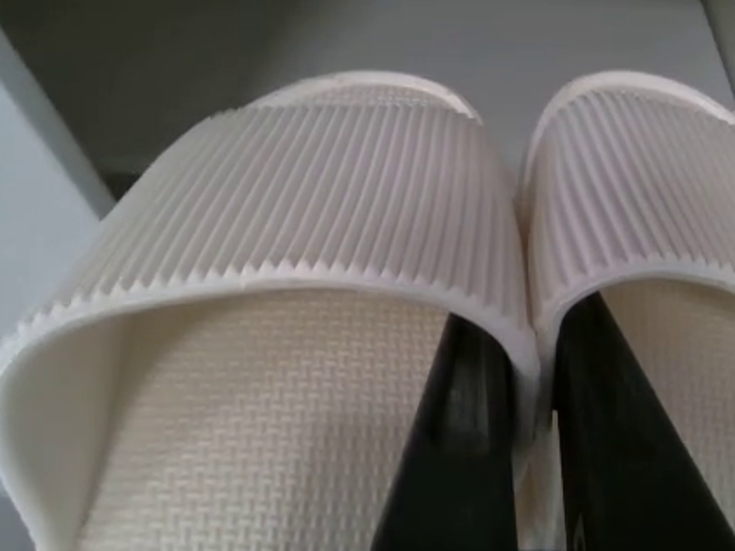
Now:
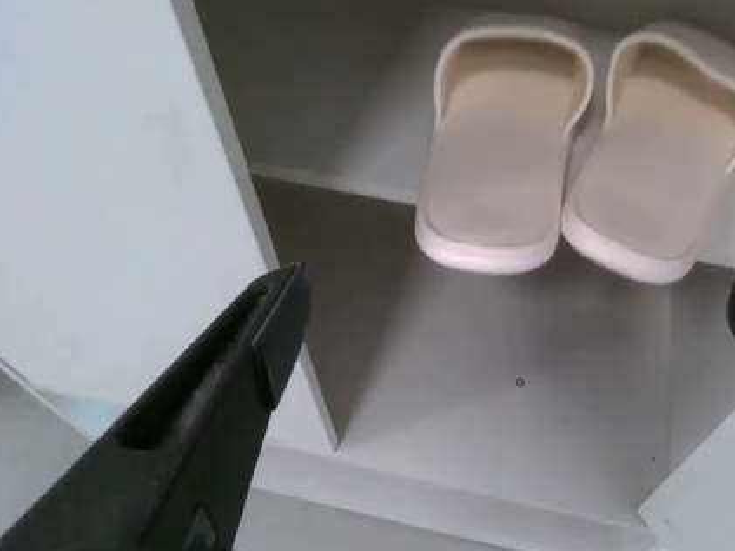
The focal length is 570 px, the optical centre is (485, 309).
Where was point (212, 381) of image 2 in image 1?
on the gripper
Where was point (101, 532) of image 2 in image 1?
on the gripper
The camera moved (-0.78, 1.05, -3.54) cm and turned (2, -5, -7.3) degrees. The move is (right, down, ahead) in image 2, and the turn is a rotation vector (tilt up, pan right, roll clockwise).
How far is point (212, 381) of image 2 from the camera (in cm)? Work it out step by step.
Match in image 1: it moves with the camera, so can't triangulate
Estimated depth ≈ 8.8 cm
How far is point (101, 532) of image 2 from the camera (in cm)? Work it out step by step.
Match in image 1: it moves with the camera, so can't triangulate
Estimated depth ≈ 6.3 cm
